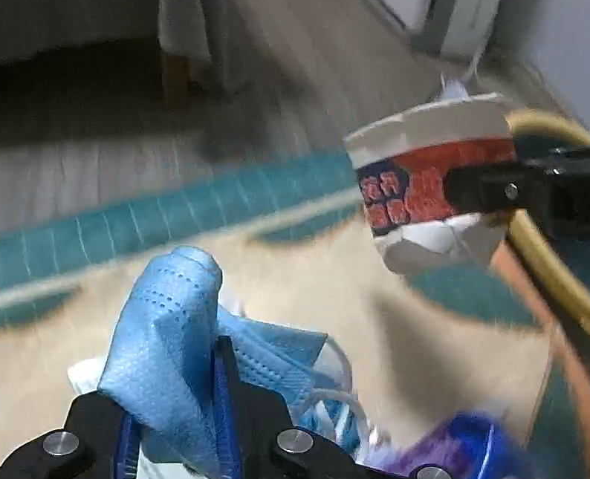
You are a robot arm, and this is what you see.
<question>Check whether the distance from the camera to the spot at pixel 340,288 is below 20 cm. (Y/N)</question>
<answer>N</answer>
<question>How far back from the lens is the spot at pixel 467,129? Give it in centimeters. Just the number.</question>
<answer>18.1</answer>
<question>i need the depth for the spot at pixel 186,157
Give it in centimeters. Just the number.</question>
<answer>67.8</answer>
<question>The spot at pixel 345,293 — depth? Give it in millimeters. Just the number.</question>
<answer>297</answer>
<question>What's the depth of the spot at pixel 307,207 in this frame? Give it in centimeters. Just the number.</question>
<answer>32.4</answer>
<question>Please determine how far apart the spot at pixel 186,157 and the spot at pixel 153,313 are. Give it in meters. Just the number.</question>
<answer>0.611</answer>
